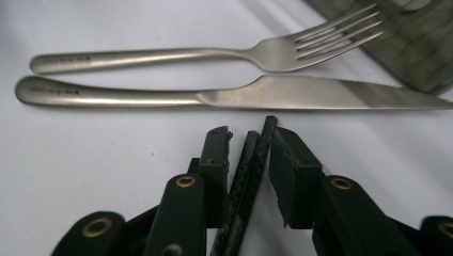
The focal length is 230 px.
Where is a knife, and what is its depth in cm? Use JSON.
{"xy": [239, 96], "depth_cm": 12.3}
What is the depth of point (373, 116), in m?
0.119
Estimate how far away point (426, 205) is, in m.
0.104
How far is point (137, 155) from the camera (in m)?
0.119
